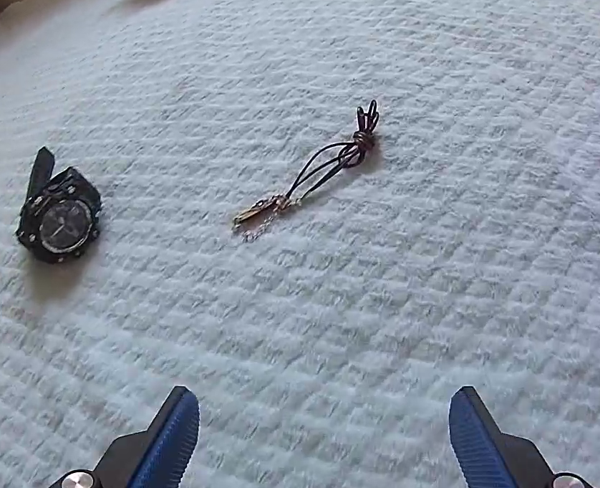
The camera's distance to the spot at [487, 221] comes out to 23 centimeters.
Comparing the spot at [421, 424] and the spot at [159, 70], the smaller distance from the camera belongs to the spot at [421, 424].
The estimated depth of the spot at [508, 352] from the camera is 19 centimeters.
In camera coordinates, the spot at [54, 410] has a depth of 22 centimeters.
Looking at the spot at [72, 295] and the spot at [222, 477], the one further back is the spot at [72, 295].
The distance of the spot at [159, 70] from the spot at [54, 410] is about 31 centimeters.
